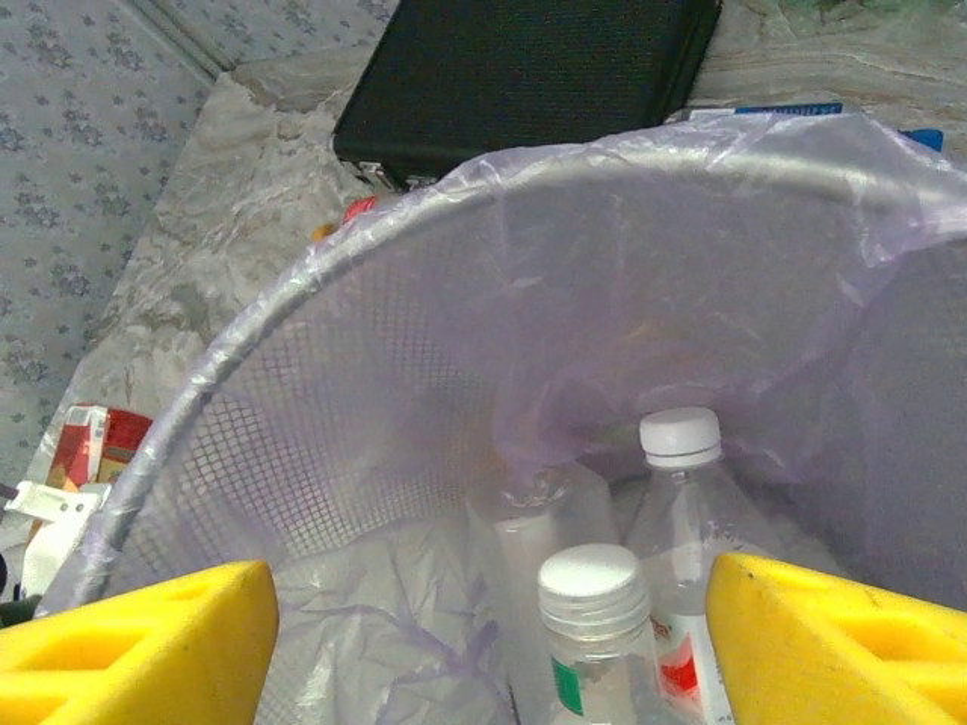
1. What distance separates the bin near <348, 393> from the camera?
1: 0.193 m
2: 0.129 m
1: 0.193 m
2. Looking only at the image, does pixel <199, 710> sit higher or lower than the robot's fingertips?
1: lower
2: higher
1: lower
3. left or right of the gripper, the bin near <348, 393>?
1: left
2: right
1: left
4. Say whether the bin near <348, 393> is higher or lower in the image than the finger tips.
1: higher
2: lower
1: higher
